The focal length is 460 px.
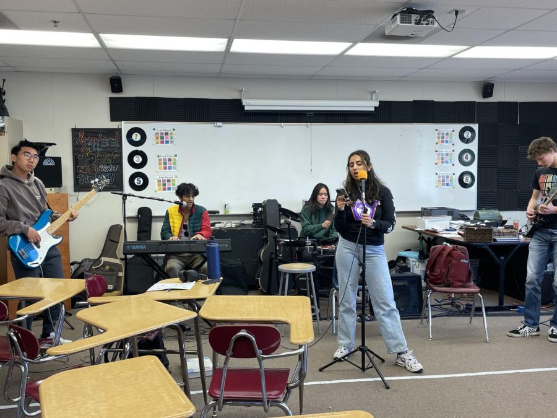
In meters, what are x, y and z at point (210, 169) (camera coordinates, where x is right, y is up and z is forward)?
(-0.89, 0.51, 6.05)

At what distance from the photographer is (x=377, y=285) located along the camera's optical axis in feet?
10.5

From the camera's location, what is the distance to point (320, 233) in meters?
5.00

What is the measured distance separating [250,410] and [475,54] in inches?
177

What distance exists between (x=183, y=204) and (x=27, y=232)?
1324 millimetres

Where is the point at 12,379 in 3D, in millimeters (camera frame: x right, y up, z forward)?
(-1832, -1173, 3188)

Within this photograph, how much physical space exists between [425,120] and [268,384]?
17.4 feet

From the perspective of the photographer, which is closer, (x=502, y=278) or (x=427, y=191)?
(x=502, y=278)

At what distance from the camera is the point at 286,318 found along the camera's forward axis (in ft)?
6.92

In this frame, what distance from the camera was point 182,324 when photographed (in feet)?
13.8

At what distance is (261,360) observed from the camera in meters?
1.90

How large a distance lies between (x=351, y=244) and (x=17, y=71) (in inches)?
186

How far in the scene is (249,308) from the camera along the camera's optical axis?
2.31m

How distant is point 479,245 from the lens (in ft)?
15.0

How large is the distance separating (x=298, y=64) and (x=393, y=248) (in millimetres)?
2865

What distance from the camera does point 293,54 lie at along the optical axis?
5020 mm

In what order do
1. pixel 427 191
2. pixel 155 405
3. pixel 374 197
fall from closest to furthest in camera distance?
1. pixel 155 405
2. pixel 374 197
3. pixel 427 191

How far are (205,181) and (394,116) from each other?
276 cm

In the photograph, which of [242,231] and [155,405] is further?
[242,231]

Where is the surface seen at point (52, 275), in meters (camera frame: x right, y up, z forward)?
(-1.83, -0.54, 3.75)

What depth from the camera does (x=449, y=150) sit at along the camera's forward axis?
21.5 ft

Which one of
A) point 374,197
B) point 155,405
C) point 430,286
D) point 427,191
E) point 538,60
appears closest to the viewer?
point 155,405

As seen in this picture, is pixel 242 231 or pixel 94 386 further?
pixel 242 231
